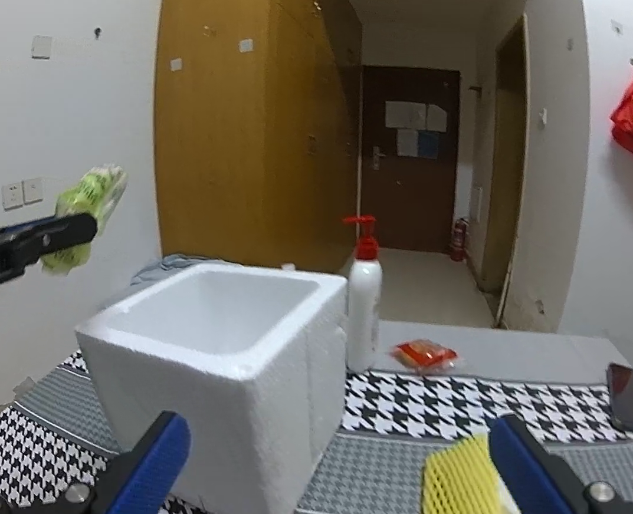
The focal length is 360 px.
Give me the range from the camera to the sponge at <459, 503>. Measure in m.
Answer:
Maybe 0.217 m.
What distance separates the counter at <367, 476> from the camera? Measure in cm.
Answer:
About 28.8 cm from the camera.
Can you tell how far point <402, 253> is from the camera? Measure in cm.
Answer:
383.4 cm.
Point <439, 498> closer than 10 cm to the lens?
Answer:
no
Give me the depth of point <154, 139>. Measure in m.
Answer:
Close to 1.587 m.
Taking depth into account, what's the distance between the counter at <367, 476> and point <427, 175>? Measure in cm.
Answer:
About 378.2 cm, straight-line.
